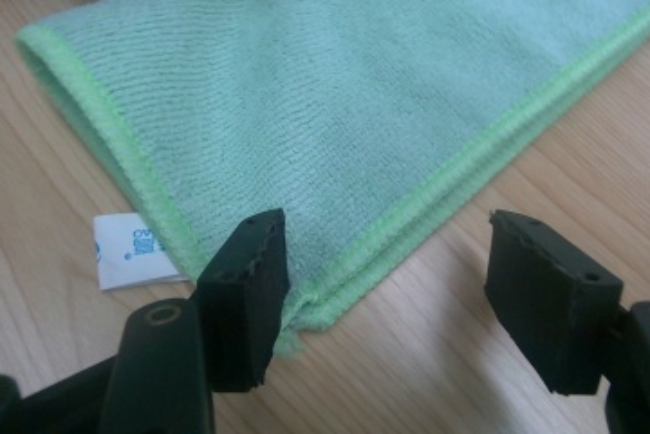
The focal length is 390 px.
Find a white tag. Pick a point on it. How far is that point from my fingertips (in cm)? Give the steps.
Where the fingertips would meet: pixel (386, 239), depth: about 11.2 cm
White tag: pixel (127, 250), depth: about 11.0 cm
Ahead = object depth - fingertip depth = 11.0 - 11.2 = -0.2 cm
Right of the fingertips: about -7.3 cm
Down from the fingertips: about 0.3 cm
Straight-line distance = sqrt(ahead^2 + right^2 + down^2) = sqrt((-0.2)^2 + (-7.3)^2 + 0.3^2) = 7.3 cm
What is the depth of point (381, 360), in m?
0.104
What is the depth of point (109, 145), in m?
0.100
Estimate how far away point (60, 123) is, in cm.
12.5
